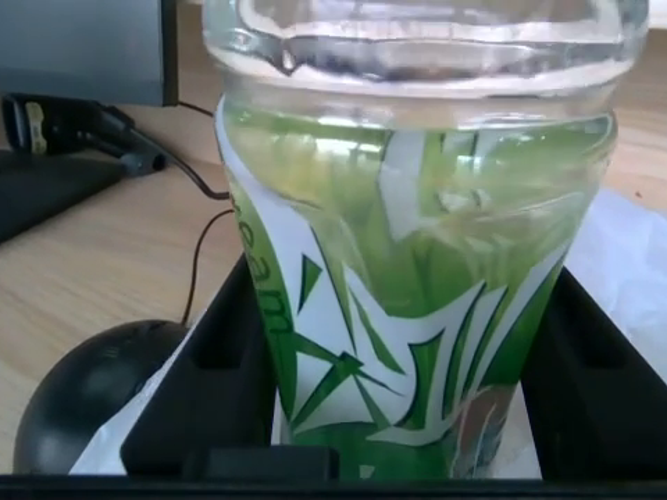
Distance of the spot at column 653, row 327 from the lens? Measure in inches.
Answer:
7.6 inches.
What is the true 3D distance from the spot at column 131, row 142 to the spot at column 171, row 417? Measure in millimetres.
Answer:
478 millimetres.
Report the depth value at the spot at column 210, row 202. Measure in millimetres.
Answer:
425 millimetres.
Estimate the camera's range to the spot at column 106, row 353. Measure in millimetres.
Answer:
210 millimetres.
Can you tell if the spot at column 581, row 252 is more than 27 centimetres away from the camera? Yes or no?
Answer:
No.
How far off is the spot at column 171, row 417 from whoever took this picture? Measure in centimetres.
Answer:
7.4 centimetres.
